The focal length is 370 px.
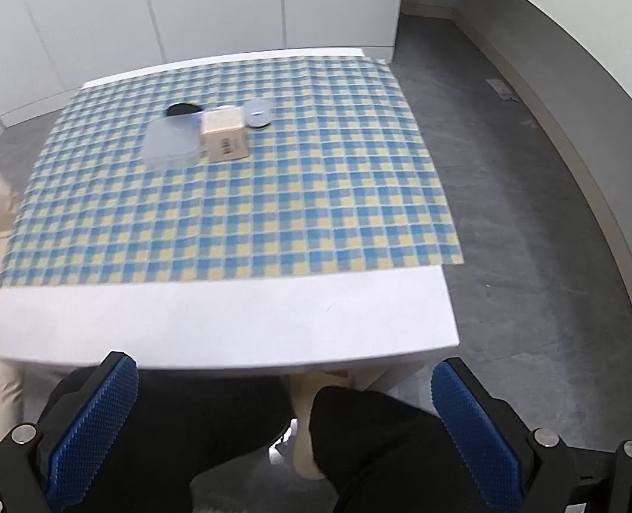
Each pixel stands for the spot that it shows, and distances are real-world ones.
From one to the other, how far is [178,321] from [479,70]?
1650mm

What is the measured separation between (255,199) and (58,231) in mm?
263

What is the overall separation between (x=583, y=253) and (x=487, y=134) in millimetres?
530

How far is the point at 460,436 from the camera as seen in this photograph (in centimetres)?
8.9

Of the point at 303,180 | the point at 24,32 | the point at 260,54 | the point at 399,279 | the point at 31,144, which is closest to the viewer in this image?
the point at 399,279

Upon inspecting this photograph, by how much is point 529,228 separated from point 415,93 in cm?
65.1

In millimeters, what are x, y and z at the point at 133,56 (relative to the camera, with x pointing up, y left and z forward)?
(770, 677, 1119)

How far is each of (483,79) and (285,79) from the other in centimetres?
123.3

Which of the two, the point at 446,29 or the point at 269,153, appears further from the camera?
the point at 446,29

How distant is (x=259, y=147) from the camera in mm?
458

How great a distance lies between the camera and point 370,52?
1.30 meters

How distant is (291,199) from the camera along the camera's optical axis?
1.368 ft

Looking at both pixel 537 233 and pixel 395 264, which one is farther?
pixel 537 233

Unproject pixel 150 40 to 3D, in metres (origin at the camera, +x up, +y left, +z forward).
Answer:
(0.803, 0.592, 1.079)

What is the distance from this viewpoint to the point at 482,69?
4.599ft

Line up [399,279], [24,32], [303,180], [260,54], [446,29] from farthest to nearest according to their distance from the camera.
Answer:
[446,29]
[24,32]
[260,54]
[303,180]
[399,279]

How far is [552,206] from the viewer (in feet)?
3.33

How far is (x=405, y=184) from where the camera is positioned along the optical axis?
43.4 centimetres

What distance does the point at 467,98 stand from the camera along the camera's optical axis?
49.73 inches

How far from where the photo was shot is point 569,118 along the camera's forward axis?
1.07m

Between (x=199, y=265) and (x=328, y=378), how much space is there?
38.2 cm

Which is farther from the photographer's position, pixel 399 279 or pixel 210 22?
pixel 210 22

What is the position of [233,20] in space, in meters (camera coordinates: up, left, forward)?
(0.847, 0.276, 1.090)
